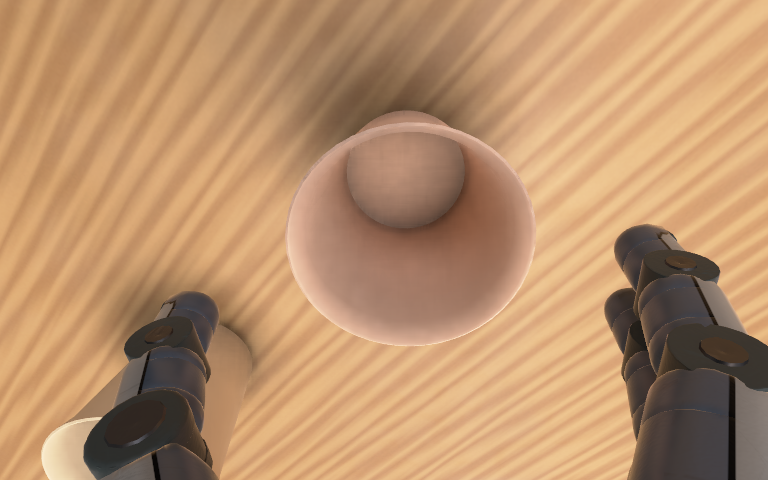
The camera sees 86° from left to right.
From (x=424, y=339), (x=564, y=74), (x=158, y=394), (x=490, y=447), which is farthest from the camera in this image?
(x=490, y=447)

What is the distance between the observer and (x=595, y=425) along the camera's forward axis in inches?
11.88

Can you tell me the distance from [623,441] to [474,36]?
30.4 centimetres

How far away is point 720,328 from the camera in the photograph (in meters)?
0.068

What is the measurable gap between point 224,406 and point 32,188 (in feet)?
0.537

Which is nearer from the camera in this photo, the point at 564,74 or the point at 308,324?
the point at 564,74

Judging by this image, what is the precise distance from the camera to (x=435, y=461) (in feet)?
1.067

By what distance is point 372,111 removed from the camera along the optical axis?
20.8 cm

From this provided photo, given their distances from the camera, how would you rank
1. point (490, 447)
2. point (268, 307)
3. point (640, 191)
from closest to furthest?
point (640, 191)
point (268, 307)
point (490, 447)

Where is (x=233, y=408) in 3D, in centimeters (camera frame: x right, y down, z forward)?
(-8.7, 9.7, 23.8)

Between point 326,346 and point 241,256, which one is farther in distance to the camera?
point 326,346

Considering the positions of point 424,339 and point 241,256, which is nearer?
point 424,339

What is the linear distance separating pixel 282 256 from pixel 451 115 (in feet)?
0.412

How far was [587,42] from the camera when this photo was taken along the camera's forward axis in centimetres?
19.1

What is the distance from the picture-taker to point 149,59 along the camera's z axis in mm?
200

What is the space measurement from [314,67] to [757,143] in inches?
8.89

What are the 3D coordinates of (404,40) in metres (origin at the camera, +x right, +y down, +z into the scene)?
(0.010, -0.093, 0.193)

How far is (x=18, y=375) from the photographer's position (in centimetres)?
29.8

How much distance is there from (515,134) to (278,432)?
0.271m

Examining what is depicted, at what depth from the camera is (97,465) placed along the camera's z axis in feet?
0.222

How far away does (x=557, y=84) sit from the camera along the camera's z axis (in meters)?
0.199

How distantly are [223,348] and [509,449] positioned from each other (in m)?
0.225

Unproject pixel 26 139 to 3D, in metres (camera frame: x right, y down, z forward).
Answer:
(-0.191, -0.054, 0.220)
